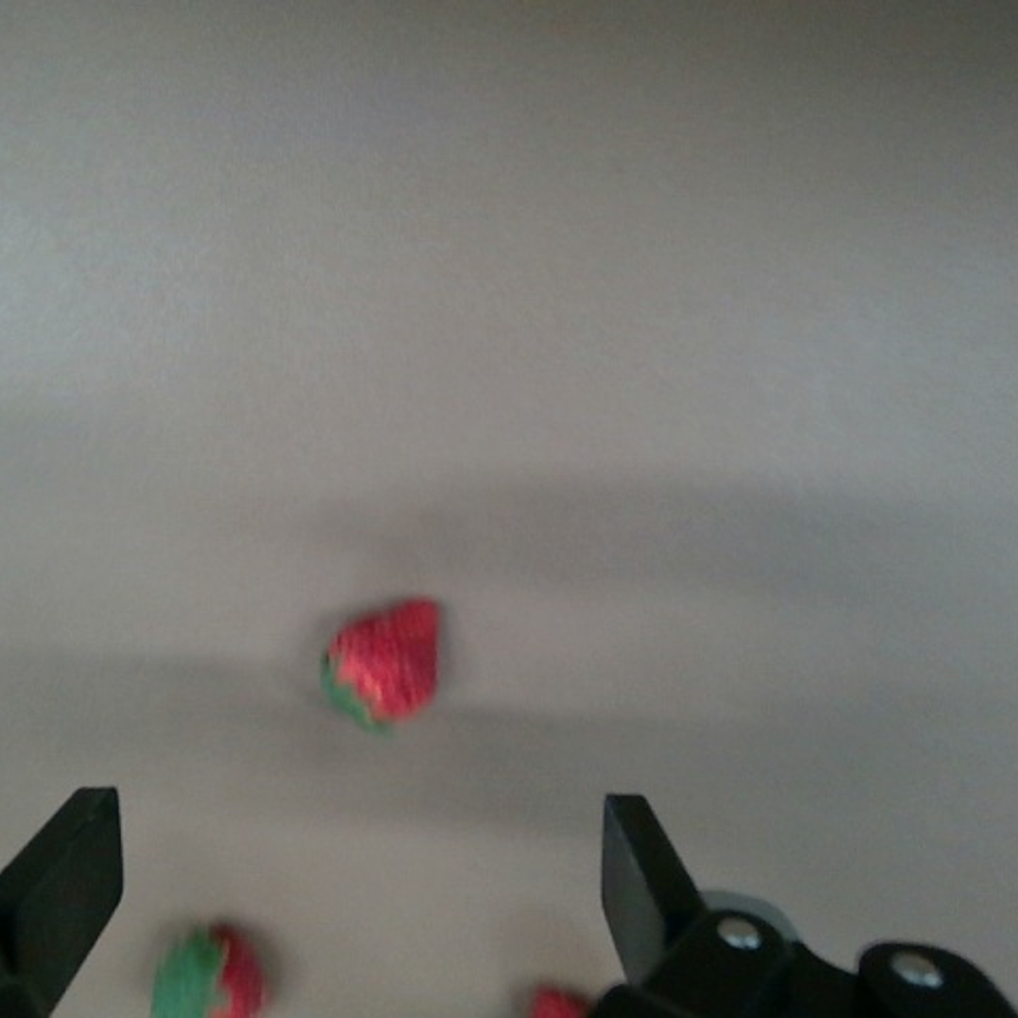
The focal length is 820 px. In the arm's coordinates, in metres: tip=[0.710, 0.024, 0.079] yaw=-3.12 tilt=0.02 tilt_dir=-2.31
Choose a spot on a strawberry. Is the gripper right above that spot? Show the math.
Strawberry: at (382, 656)
Going straight down, the gripper lands at: (377, 718)
Offset right in the picture ≈ 0.001 m
Offset up in the picture ≈ 0.017 m
Picture right, in the arm's axes = (cos(yaw), sin(yaw)) = (cos(-3.12), sin(-3.12)) = (-1.000, -0.022)
Picture up, in the arm's axes = (-sin(yaw), cos(yaw)) = (0.022, -1.000)
Move = offset right · picture right + offset up · picture up = 0.001 · (-1.000, -0.022) + 0.017 · (0.022, -1.000) = (-0.001, -0.017) m
New position = tip + move = (0.710, 0.024) + (-0.001, -0.017) = (0.709, 0.007) m
Length of the move = √((-0.001)² + (-0.017)²) = 0.017 m
Lined up (within 0.02 m)? 0.017 < 0.02, so yes
